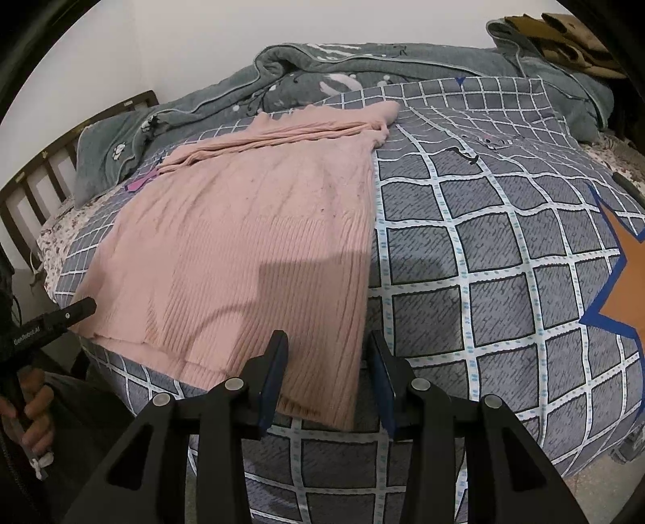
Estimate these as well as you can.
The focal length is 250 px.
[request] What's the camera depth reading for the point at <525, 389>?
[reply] 8.2cm
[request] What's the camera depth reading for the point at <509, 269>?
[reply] 10.9cm
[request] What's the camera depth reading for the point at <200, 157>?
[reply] 30.5cm
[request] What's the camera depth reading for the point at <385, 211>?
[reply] 14.6cm
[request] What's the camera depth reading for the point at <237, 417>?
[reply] 6.4cm
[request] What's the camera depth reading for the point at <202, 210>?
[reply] 18.5cm
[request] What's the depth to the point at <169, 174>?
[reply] 29.7cm
